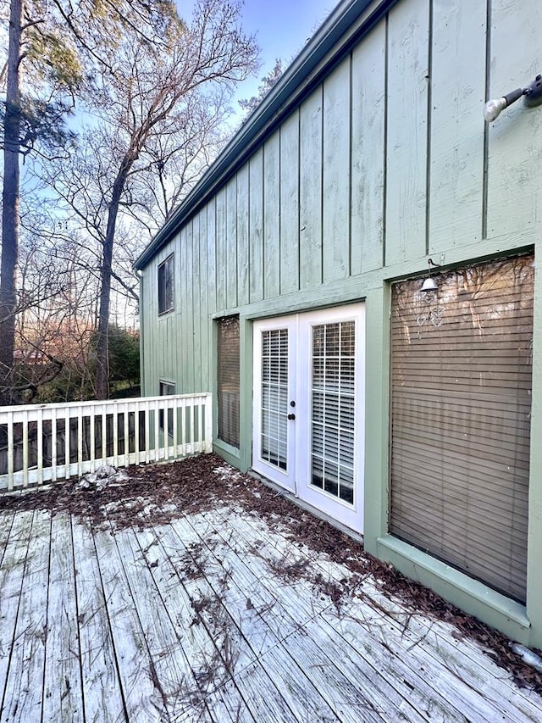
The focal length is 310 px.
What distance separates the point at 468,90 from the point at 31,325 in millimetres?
8928

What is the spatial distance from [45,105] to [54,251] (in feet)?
10.6

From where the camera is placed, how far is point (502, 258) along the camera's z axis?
1.70 metres

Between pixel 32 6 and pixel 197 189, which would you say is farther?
pixel 32 6

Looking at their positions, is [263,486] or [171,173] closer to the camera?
[263,486]

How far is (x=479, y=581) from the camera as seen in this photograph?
1.74 metres

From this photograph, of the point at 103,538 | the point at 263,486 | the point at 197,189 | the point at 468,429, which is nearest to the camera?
the point at 468,429

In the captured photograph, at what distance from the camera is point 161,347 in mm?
6863

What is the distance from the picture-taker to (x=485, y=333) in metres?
1.76

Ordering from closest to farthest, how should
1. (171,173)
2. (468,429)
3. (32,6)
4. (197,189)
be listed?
(468,429) < (197,189) < (32,6) < (171,173)

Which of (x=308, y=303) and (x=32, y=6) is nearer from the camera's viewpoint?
(x=308, y=303)

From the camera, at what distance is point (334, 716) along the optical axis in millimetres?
1207

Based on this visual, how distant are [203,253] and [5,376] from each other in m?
5.43

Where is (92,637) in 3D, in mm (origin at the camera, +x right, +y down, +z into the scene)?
(-884, 1369, 1537)

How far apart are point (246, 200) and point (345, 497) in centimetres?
348

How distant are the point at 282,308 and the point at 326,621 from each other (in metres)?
2.48

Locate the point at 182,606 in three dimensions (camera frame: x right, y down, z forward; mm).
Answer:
(-502, 1389, 1760)

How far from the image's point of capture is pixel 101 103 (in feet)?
26.5

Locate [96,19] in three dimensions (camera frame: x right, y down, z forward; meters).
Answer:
(-3.65, -7.15, 6.48)

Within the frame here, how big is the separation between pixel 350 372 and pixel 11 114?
30.1 feet

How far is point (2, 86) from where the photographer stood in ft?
23.2

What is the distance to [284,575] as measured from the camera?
2.03 meters

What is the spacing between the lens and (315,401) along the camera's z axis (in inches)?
116
